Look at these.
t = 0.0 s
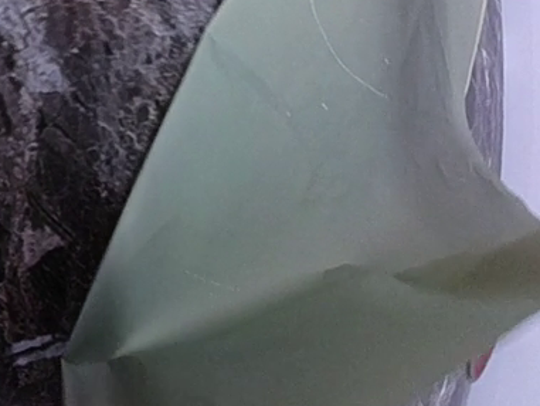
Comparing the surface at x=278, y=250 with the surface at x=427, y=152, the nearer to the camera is the surface at x=278, y=250.
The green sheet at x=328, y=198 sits 25 centimetres from the camera.
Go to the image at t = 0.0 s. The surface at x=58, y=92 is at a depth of 14 centimetres.
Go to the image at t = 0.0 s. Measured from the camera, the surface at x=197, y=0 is 17 centimetres away.
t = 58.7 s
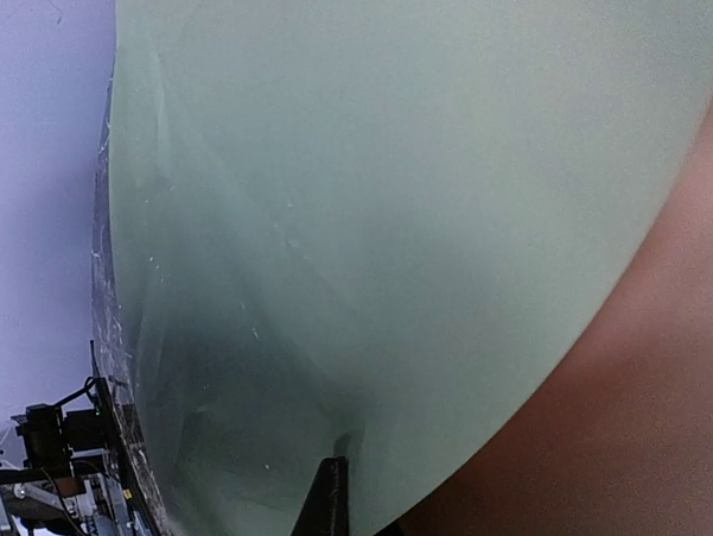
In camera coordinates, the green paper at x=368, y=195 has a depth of 9 centimetres.
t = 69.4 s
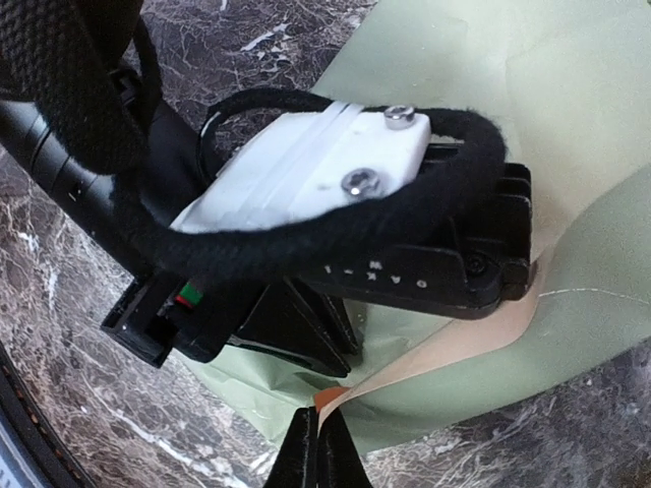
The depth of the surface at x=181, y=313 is 9 centimetres.
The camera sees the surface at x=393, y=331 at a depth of 17 centimetres.
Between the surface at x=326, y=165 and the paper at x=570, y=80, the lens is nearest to the surface at x=326, y=165.
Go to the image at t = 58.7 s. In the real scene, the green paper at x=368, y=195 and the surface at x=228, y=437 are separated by 11 centimetres, point to point.
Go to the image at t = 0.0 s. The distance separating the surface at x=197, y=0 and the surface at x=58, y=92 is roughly 7 centimetres.
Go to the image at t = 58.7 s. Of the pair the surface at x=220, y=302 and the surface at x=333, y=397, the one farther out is the surface at x=220, y=302.
